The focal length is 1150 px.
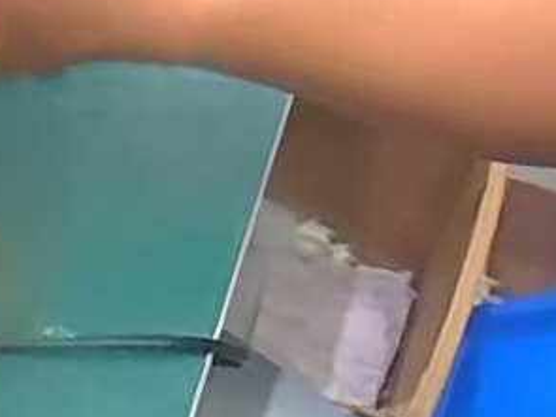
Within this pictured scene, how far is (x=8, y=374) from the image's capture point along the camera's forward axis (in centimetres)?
40.9

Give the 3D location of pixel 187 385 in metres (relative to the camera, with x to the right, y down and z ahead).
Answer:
(-0.033, 0.064, 0.413)

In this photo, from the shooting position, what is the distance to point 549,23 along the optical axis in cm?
38.2

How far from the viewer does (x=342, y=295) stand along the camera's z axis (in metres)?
1.150

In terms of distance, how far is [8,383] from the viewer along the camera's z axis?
1.333 ft

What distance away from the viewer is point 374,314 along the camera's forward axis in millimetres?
1156

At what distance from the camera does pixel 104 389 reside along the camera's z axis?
0.412 meters

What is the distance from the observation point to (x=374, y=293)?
117.4 centimetres

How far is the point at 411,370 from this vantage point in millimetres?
1179

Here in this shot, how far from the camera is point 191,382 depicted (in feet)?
1.361
